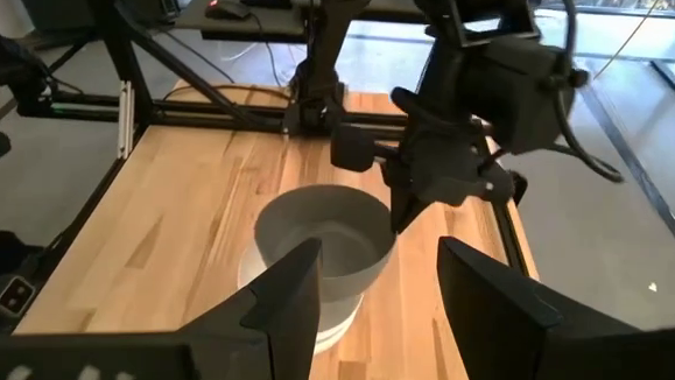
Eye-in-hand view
Which one is less deep in the scene, the spot at pixel (637, 185) or the spot at pixel (218, 191)?
the spot at pixel (218, 191)

Estimate the distance that separates the spot at pixel (478, 100) and the spot at pixel (648, 101). A rough figure will do. Spell it out.
three thousand four hundred forty-six millimetres

Taking 2000 millimetres as the threshold, is the spot at pixel (610, 100) beyond it from the camera? True or false?
true

Find the depth of the spot at pixel (132, 143). A rough figure will do. Spell it out.
eight hundred two millimetres

How far is the spot at pixel (478, 100) from where the picture was taken? A rough figure will do. Spell it out.
three hundred twenty-one millimetres

Camera distance of the spot at pixel (648, 101)? A rough figure will do. Spell it out.
two thousand eight hundred twenty millimetres

How far into the scene is the spot at pixel (278, 276), counting from the camera? A rough figure will do. Spell it out.
eighty millimetres

